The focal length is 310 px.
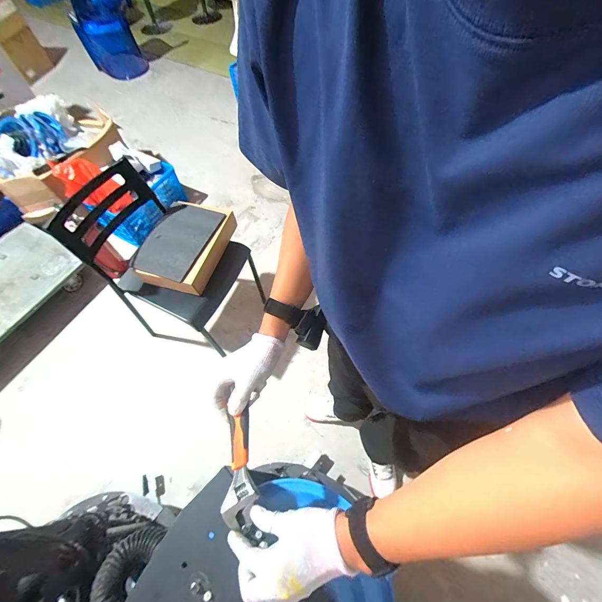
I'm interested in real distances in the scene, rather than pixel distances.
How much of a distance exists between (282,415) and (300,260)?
1062 millimetres

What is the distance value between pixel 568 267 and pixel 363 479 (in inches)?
49.09

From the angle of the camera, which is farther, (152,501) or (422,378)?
(152,501)

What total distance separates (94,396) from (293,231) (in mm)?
1748

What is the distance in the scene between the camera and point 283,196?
6.396ft

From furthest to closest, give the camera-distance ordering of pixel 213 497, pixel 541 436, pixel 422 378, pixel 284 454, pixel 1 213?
pixel 1 213, pixel 284 454, pixel 213 497, pixel 422 378, pixel 541 436

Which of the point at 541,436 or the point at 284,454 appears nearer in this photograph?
the point at 541,436

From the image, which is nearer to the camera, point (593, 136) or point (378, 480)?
point (593, 136)

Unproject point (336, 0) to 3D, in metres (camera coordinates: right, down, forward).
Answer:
(0.020, -0.170, 0.175)

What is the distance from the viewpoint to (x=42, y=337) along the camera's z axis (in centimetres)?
151.9

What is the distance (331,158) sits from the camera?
23.4 cm

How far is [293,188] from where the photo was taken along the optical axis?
31.0cm

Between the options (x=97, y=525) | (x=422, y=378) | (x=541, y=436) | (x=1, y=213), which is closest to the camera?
(x=541, y=436)

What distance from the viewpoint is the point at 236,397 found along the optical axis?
0.422 metres

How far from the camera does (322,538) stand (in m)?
0.337

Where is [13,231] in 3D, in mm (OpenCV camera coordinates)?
(-1528, -369, 1649)

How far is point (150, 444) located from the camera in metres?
1.683

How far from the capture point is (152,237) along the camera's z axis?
116.7cm

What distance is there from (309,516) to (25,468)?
66.31 inches

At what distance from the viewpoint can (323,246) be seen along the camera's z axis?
319 millimetres

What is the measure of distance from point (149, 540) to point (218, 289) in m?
0.828

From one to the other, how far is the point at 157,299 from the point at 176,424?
0.958m

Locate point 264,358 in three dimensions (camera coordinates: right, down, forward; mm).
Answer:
(-52, 81, 438)
